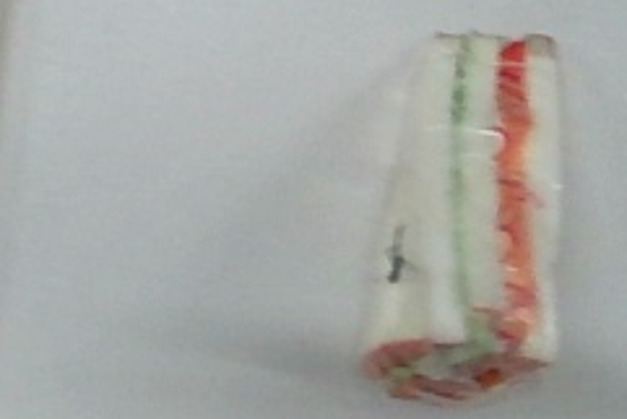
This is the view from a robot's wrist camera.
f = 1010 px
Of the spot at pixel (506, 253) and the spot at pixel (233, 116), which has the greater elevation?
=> The spot at pixel (506, 253) is higher.
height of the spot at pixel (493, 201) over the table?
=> Its height is 2.5 in.
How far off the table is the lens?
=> The camera is at 16.3 in.
